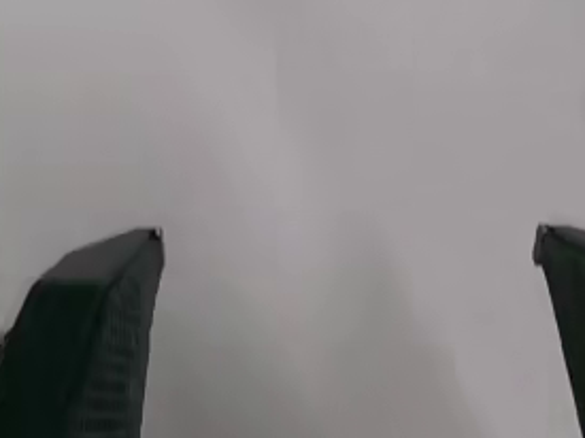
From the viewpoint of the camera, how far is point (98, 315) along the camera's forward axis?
7.1 centimetres

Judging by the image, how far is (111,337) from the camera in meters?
0.074

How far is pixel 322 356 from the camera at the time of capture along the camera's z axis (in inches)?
6.16

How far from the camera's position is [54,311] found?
0.071 m

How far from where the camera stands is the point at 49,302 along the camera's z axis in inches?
2.84
